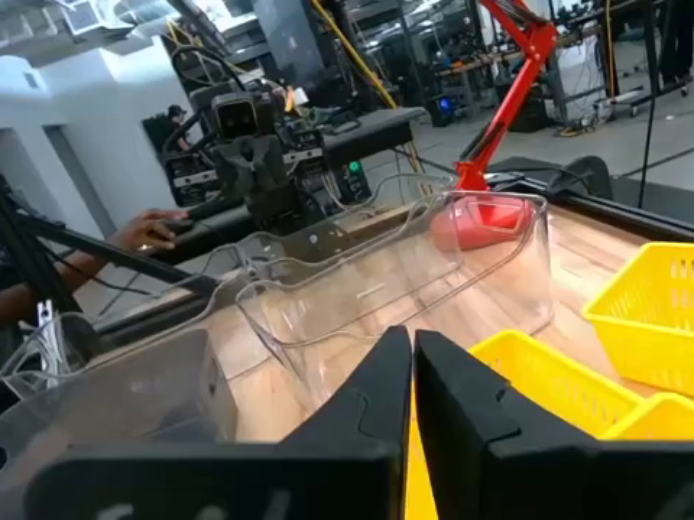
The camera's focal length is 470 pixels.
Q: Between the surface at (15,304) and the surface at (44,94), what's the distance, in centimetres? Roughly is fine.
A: Approx. 498 centimetres
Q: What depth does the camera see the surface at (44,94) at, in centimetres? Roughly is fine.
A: Approx. 480 centimetres
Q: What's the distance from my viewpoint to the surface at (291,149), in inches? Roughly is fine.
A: Approx. 23 inches
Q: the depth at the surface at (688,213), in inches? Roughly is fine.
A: Approx. 82 inches
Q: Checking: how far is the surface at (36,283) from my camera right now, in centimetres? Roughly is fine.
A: Approx. 69 centimetres
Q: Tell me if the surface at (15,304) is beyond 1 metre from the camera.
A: No
